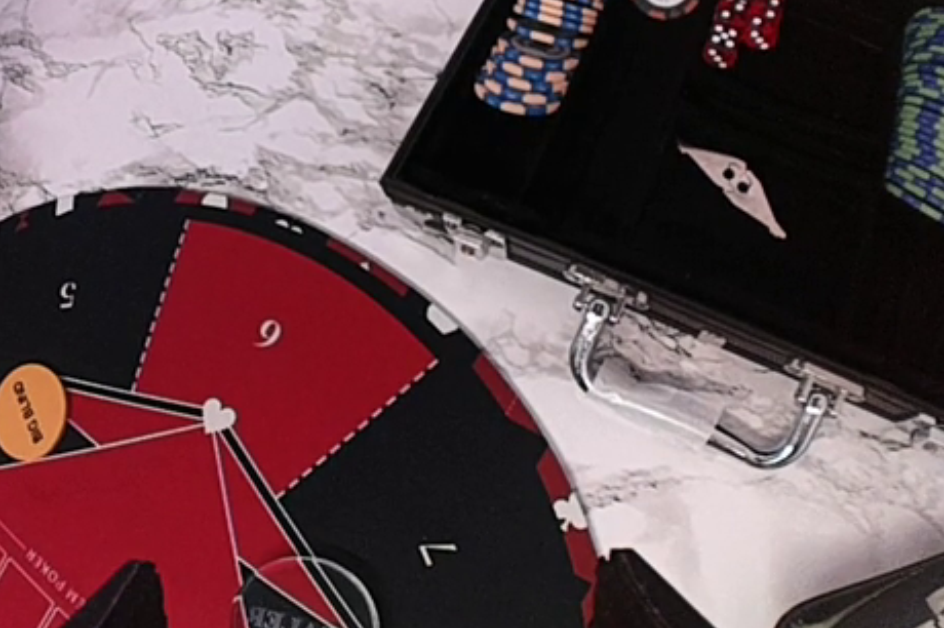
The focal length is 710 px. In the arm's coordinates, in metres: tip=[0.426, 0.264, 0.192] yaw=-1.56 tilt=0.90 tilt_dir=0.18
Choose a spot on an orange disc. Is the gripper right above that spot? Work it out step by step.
Orange disc: pixel (31, 397)
Spot straight below the gripper: (476, 562)
Offset right in the picture ≈ -0.213 m
Offset up in the picture ≈ 0.072 m
Picture right, in the arm's axes = (cos(yaw), sin(yaw)) = (cos(-1.56), sin(-1.56)) = (0.011, -1.000)
Picture up, in the arm's axes = (-sin(yaw), cos(yaw)) = (1.000, 0.011)
Move = offset right × picture right + offset up × picture up = -0.213 × (0.011, -1.000) + 0.072 × (1.000, 0.011) = (0.070, 0.214) m
New position = tip + move = (0.426, 0.264) + (0.070, 0.214) = (0.496, 0.478) m
Distance to move = √(0.070² + 0.214²) = 0.225 m
Lined up (within 0.02 m)? 0.225 ≥ 0.02, so no
